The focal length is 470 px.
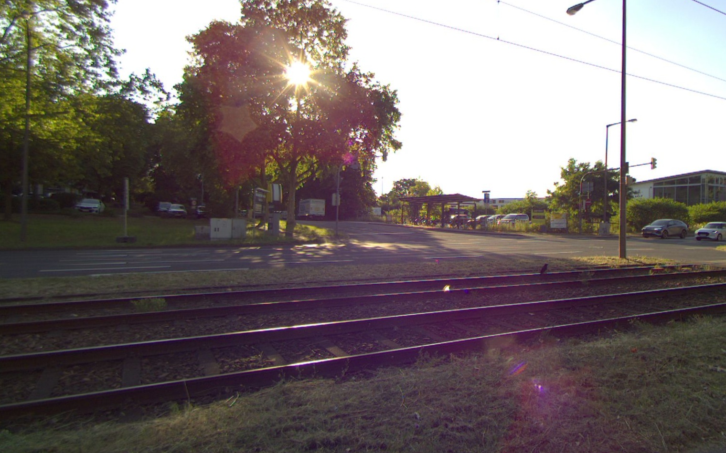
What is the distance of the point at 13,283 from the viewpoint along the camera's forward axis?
908 centimetres

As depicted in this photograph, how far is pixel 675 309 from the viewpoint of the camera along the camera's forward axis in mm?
7229

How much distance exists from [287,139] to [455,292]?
3118cm

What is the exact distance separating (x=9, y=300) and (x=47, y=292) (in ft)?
1.67

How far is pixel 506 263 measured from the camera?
1323cm

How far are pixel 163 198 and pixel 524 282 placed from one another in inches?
2430

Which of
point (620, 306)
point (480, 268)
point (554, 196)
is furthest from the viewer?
point (554, 196)

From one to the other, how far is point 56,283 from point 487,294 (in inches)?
317

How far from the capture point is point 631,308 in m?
7.78

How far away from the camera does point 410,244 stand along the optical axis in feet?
80.3

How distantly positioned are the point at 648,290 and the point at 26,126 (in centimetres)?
3078

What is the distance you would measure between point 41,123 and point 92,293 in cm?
2352

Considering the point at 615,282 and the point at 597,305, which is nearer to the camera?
the point at 597,305

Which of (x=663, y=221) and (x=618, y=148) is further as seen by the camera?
(x=663, y=221)

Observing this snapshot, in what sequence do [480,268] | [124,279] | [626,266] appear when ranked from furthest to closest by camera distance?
[626,266], [480,268], [124,279]

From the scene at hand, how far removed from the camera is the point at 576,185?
44.6m

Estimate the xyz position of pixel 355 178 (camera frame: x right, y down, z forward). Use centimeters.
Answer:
(-106, -737, 7547)

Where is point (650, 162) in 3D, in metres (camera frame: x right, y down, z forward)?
(22.49, -4.82, 34.80)

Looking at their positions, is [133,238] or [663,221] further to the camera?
[663,221]

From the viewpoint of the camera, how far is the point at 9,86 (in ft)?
80.2

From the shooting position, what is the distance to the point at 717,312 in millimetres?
7472

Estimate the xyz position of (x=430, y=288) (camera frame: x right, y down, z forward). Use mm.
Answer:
(1335, 1179, 9242)

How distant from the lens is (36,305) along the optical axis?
7874 mm
